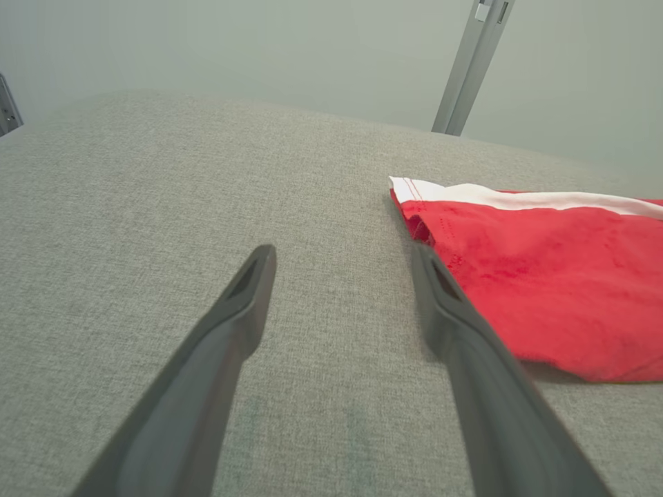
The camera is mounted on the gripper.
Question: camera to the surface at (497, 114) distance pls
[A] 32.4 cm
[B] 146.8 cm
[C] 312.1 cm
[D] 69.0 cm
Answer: D

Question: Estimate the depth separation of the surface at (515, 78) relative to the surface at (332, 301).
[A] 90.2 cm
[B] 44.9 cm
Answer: B

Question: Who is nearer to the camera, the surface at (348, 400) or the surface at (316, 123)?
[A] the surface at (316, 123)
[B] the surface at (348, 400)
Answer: B

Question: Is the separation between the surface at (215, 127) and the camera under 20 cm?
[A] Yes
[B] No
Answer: B

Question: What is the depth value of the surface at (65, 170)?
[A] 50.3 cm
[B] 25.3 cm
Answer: B

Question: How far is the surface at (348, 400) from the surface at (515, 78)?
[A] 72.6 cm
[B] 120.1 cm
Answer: A

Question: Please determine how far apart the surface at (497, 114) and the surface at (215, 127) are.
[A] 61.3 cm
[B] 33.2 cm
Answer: A

